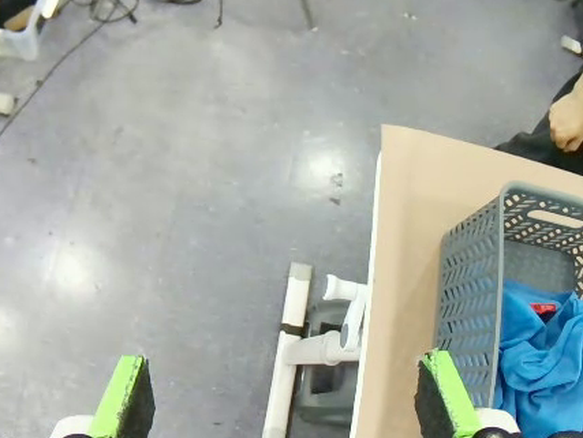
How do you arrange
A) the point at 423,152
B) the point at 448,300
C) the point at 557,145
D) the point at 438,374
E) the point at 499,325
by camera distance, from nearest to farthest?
1. the point at 438,374
2. the point at 499,325
3. the point at 448,300
4. the point at 423,152
5. the point at 557,145

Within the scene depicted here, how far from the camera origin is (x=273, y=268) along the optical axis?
1.366 m

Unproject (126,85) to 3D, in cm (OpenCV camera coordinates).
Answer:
(-50.4, -40.9, 142.4)

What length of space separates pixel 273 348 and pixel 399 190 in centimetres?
87.2

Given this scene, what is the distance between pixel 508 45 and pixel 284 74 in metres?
0.986

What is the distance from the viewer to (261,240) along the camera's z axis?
1379 mm

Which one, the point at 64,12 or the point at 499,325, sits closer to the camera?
the point at 499,325

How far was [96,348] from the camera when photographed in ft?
3.963

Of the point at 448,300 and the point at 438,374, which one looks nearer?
the point at 438,374

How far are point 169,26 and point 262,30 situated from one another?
0.311m

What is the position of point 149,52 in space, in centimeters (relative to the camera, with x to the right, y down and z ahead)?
(-44.9, -52.9, 147.3)

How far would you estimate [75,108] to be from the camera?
137.2cm

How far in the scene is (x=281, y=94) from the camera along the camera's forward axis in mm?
1524

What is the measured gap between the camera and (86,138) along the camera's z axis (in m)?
1.354

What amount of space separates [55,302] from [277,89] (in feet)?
3.018

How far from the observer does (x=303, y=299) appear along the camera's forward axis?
4.294 ft

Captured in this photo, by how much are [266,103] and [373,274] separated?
1.095m

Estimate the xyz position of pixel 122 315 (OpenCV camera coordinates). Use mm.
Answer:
(-445, 259, 1246)

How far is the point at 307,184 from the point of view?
1.455 m

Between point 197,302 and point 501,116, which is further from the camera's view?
point 501,116

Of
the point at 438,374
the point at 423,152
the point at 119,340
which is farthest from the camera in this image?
the point at 119,340

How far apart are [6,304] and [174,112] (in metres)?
0.743

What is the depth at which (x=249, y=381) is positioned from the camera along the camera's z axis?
1.268 meters
